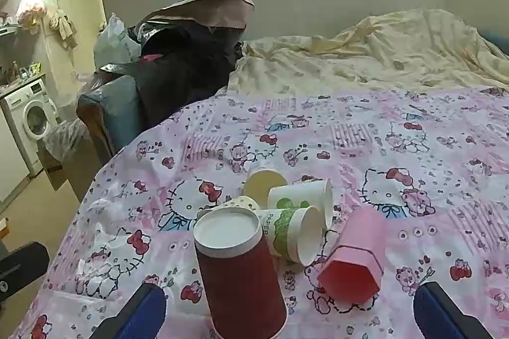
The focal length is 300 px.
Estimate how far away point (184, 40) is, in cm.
108.0
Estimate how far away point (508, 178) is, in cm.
44.2
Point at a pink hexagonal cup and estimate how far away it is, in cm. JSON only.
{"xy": [351, 274], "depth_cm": 30.0}
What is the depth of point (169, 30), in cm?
104.4
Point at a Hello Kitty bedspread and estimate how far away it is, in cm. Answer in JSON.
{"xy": [493, 208], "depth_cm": 38.3}
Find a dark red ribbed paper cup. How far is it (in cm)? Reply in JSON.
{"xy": [248, 310], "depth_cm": 26.0}
